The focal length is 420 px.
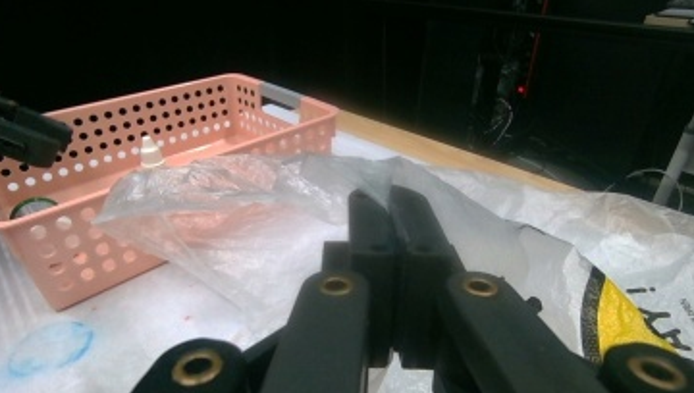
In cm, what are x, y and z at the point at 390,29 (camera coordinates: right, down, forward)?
(14.3, -54.5, 138.3)

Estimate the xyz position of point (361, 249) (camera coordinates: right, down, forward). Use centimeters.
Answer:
(0.3, 1.0, 8.2)

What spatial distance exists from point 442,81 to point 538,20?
540 millimetres

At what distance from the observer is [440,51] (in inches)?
56.00

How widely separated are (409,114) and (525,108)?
0.670 metres

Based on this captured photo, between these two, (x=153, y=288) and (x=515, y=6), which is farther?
(x=515, y=6)

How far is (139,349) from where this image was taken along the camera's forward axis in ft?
0.876

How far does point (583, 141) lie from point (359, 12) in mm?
1007

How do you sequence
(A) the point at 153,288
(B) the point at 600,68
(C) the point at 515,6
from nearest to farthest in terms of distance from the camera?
(A) the point at 153,288, (B) the point at 600,68, (C) the point at 515,6

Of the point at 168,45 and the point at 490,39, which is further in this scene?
the point at 490,39

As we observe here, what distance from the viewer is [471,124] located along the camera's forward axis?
1779mm

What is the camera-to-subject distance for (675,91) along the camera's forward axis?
1.316m

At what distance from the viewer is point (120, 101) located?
1.480ft

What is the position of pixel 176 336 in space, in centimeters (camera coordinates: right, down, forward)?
(-11.3, 9.3, 27.7)

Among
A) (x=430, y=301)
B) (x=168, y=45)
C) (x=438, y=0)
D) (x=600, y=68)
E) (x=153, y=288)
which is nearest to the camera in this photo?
(x=430, y=301)

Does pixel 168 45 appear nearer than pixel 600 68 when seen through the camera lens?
Yes

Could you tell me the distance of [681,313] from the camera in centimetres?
23.3

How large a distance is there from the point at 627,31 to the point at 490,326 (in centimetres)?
104.5

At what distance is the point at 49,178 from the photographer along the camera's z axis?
0.430m

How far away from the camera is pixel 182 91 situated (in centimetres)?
50.0

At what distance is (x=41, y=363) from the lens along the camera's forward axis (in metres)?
0.261

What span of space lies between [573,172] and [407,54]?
870 millimetres
